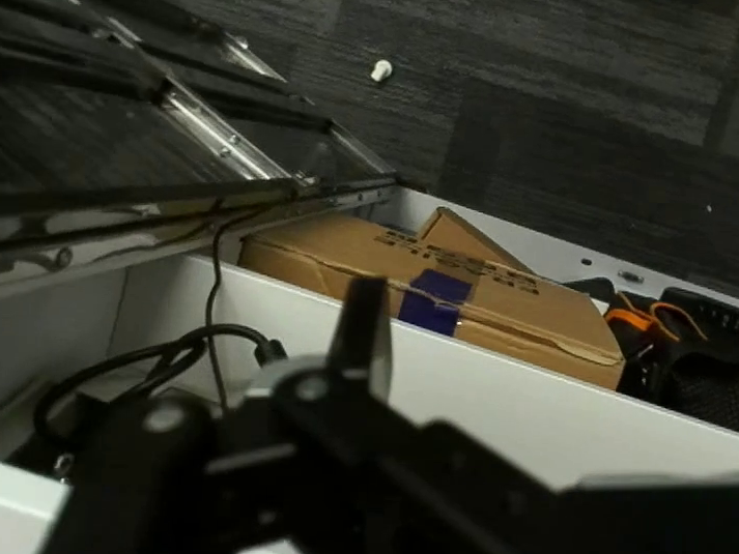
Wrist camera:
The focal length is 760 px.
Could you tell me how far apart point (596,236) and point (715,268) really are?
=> About 28.0cm.
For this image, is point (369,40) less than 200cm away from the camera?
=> Yes.
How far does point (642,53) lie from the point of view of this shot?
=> 156.2cm, roughly.
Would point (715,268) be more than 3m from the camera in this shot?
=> No.
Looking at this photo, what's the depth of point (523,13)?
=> Estimated at 159.2cm.
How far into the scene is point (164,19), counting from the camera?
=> 124.1cm.
